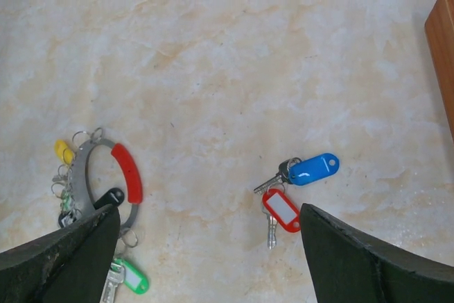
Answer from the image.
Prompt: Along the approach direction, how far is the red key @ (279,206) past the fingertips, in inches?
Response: 3.3 inches more.

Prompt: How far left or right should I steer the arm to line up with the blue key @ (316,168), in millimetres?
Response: 99 millimetres right, more or less.

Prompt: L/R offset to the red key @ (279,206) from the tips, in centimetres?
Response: Estimate: 6.5 centimetres right.

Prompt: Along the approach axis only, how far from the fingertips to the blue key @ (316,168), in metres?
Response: The blue key @ (316,168): 0.106 metres.

